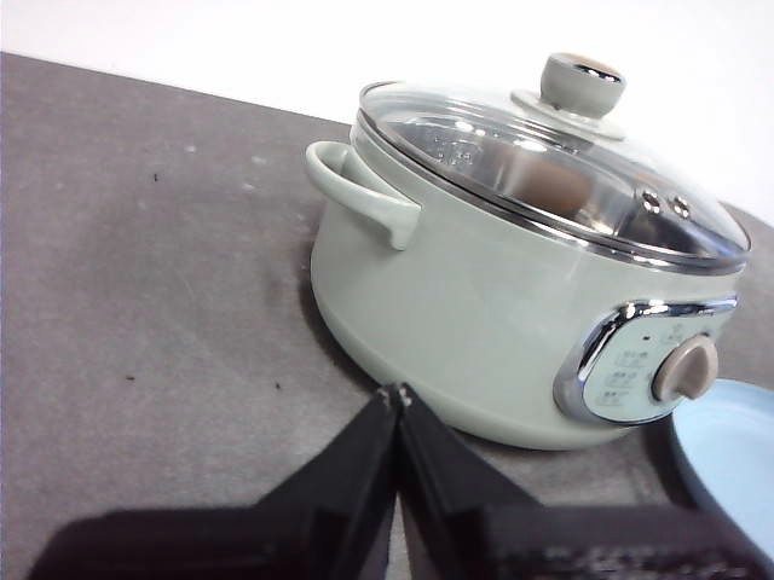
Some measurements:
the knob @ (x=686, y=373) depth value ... 0.266 meters
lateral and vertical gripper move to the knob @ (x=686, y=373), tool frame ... right 0.140 meters, down 0.059 meters
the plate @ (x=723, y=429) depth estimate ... 0.382 meters
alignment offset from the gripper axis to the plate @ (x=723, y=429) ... right 0.227 meters, down 0.152 meters
